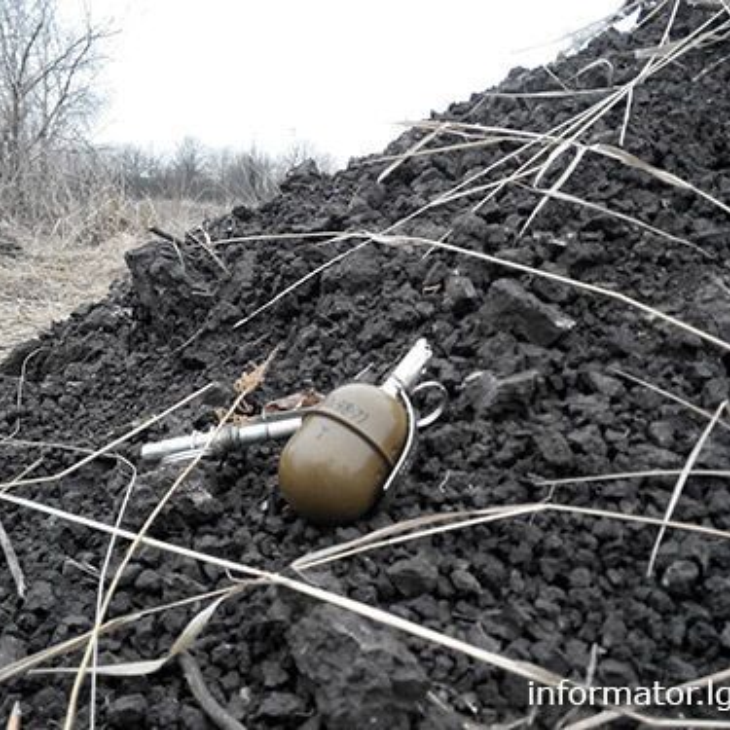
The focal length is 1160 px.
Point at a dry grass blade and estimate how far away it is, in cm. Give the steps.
Position in the image: (306, 592)
Endpoints: (6, 495), (559, 678)
Size in the image = √((559 - 6)² + (678 - 495)²) = 582 px
Physical size ≈ 26.0 cm
Distance = focal length × physical size / size in the image = 1160 × 26.0 / 582 = 51.8 cm
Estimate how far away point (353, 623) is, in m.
0.542
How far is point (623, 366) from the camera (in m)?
0.656
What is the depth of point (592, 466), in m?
0.606
